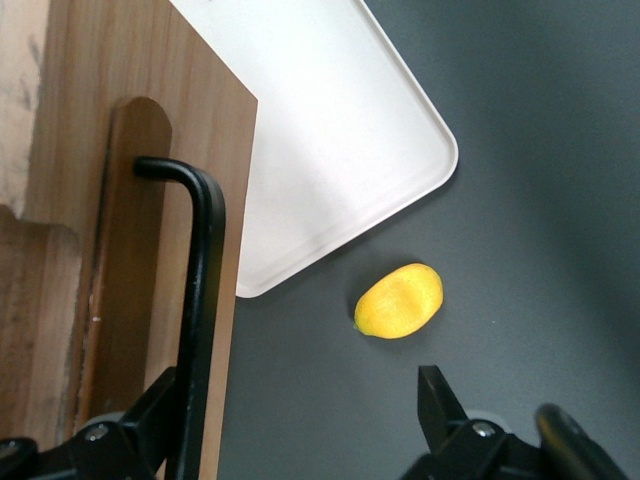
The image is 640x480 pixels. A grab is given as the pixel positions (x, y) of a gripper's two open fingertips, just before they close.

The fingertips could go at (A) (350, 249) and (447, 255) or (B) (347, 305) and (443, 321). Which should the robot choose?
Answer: B

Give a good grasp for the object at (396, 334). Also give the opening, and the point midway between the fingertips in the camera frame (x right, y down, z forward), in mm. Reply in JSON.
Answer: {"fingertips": [[377, 266], [417, 336]], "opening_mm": 73, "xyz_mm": [68, 57, 359]}

